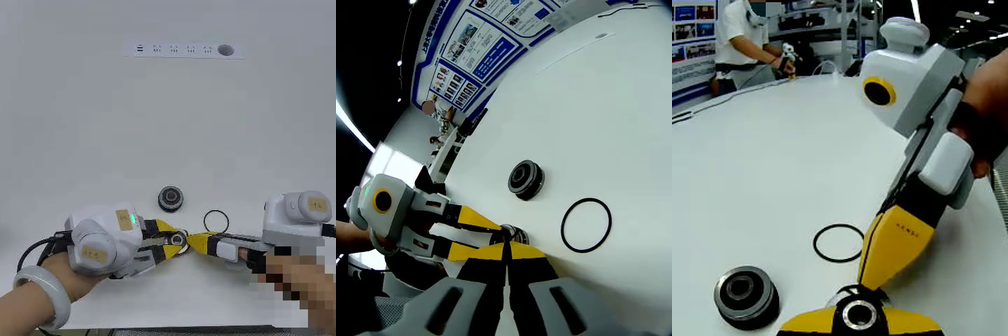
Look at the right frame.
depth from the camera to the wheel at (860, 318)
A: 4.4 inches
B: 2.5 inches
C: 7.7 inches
A

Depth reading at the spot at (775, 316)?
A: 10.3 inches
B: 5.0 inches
B

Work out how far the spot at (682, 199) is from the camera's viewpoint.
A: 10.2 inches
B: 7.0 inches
A

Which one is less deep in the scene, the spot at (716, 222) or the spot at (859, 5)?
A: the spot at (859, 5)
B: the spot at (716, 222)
B

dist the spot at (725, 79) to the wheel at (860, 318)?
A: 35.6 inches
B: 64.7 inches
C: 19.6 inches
B

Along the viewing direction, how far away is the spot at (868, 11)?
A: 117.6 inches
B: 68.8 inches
A

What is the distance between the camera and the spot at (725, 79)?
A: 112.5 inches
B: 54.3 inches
B

